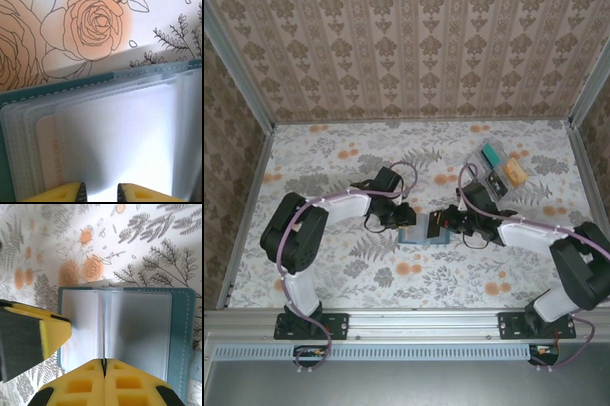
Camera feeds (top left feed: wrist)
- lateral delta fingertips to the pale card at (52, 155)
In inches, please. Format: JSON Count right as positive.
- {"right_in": -0.7}
